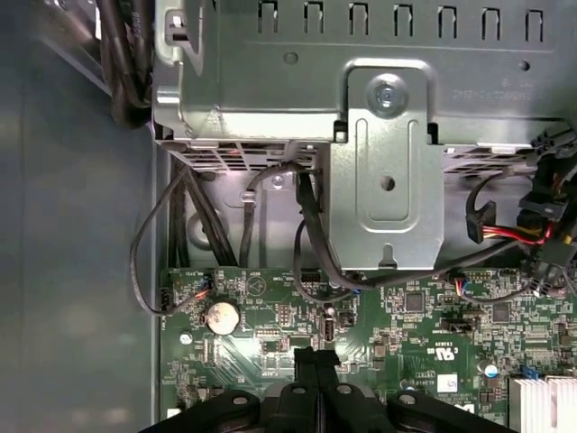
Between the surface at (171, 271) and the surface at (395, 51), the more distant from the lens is the surface at (171, 271).
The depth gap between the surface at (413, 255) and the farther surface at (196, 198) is 8.4 centimetres.
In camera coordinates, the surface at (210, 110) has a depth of 13.2 centimetres.
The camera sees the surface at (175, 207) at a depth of 23.8 centimetres.
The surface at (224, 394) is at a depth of 10.5 centimetres.
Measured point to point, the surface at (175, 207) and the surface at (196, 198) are 1.8 centimetres apart.
